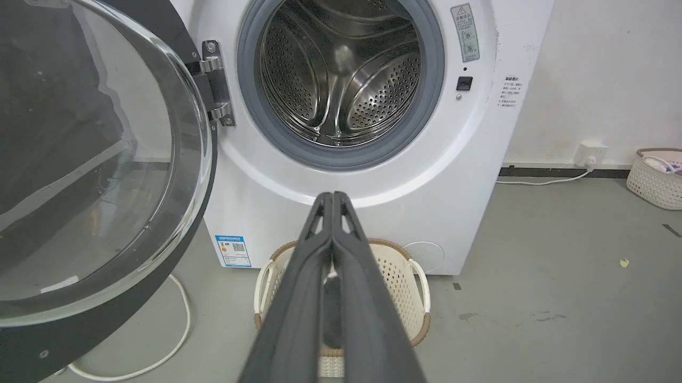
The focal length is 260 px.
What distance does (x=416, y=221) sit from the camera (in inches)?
21.67

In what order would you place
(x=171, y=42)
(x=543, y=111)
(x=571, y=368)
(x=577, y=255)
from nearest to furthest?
1. (x=171, y=42)
2. (x=571, y=368)
3. (x=577, y=255)
4. (x=543, y=111)

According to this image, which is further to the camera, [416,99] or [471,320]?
[471,320]

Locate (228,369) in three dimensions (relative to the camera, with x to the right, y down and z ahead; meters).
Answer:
(-0.214, 0.360, 0.500)

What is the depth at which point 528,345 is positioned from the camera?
1.722 ft

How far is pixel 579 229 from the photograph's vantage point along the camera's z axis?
2.647 feet

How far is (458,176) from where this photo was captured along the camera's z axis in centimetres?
48.7

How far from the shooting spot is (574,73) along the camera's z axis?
853 millimetres

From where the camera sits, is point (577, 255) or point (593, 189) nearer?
point (577, 255)

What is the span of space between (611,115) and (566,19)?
0.43 metres

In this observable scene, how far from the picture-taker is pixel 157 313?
0.60 metres

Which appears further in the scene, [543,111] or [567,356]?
[543,111]

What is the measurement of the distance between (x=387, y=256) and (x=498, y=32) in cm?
45.2

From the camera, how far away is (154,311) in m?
0.61

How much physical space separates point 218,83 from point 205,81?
0.04 m

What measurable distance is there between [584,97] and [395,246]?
3.122 ft

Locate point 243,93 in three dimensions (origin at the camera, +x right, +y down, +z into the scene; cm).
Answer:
(-16.5, -16.1, 44.8)

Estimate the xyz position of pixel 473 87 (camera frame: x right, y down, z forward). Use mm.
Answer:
(221, -162, 418)

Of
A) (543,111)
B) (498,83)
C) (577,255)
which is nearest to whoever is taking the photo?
(498,83)

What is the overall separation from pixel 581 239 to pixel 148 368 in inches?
46.48

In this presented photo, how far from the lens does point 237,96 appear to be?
1.480 ft

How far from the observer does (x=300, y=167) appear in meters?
0.52

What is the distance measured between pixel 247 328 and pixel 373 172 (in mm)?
441
